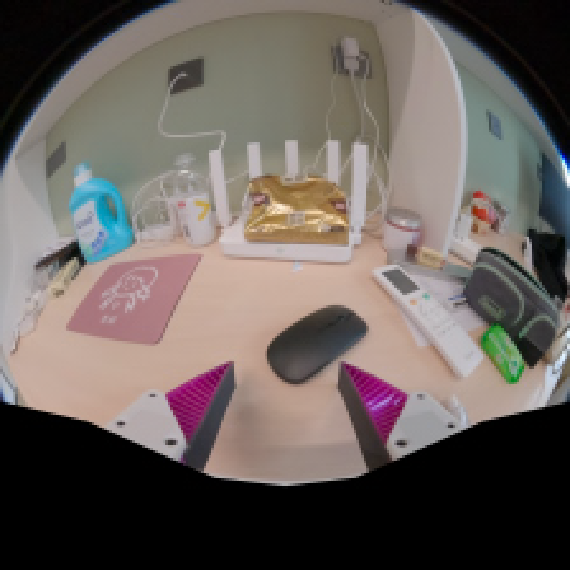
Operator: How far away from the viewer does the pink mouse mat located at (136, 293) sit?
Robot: 31.2 cm
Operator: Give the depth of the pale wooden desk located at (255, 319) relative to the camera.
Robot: 26.3 cm
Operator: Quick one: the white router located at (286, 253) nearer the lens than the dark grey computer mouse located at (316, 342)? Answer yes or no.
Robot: No
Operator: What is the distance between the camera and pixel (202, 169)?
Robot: 44.4 cm
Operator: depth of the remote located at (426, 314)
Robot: 22.1 cm
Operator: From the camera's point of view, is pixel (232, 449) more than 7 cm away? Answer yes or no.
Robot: Yes
